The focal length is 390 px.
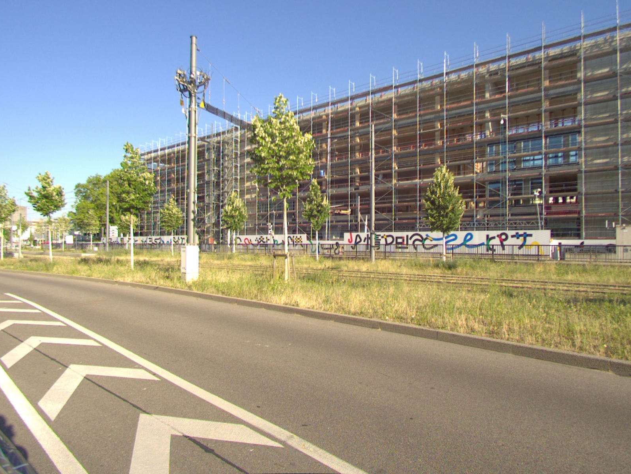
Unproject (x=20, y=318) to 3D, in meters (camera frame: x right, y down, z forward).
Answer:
(-5.92, 1.58, 7.67)

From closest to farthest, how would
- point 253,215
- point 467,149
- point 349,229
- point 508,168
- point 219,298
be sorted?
1. point 219,298
2. point 508,168
3. point 467,149
4. point 349,229
5. point 253,215

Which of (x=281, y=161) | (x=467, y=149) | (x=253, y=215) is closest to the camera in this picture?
(x=281, y=161)

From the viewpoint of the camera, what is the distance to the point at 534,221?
38239mm

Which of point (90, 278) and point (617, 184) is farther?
point (617, 184)

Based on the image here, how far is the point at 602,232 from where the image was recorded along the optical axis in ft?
121

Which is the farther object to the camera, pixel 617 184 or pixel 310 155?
pixel 617 184

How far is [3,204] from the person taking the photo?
3044 centimetres

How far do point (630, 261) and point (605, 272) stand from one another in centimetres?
830

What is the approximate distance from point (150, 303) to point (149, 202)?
11.7 meters

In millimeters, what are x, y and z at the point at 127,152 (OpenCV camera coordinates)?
(-9254, -4022, 18932)

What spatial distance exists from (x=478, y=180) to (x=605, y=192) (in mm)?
10598

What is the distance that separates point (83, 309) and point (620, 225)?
122 ft

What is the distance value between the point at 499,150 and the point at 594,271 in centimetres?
2492

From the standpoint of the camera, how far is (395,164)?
4931 centimetres

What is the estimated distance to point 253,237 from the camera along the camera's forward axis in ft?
194

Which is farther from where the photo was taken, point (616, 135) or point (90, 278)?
point (616, 135)

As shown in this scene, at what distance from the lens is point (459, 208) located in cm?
2446

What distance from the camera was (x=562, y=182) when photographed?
4368cm

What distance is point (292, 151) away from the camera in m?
12.1

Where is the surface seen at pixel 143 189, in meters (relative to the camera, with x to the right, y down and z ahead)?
(-8.39, -2.25, 18.87)

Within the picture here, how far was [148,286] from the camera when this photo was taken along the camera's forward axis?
12.2 m

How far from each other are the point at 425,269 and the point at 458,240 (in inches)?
641
